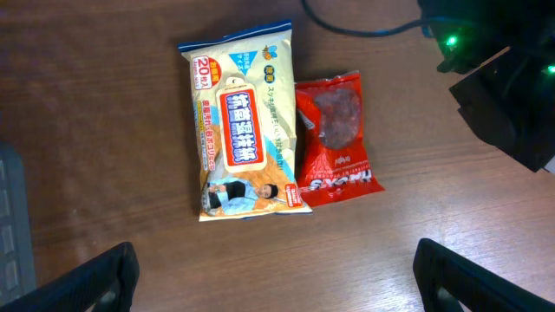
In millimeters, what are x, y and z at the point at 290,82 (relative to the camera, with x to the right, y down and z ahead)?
(13, -83, 318)

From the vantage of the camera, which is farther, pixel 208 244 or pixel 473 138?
pixel 473 138

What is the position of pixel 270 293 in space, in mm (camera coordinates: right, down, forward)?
(-11, 179, 368)

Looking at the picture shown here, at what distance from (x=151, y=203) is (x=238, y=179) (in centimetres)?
12.0

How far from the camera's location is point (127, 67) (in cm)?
34.8

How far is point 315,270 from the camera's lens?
37.6 cm

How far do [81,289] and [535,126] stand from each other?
25.6 centimetres

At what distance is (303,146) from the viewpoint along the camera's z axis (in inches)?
14.02

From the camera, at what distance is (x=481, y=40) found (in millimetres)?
197

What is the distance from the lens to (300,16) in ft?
1.24

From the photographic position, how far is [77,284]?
6.7 cm

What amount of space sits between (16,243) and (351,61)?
1.474 feet

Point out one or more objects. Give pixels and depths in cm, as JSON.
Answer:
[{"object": "cream snack pack", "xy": [247, 142], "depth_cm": 32.1}]

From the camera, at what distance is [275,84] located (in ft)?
1.03

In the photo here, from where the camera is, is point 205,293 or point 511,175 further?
point 511,175

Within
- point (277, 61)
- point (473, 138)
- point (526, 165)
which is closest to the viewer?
point (526, 165)

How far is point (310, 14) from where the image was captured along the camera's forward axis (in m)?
0.38

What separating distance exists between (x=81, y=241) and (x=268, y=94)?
11.27 inches
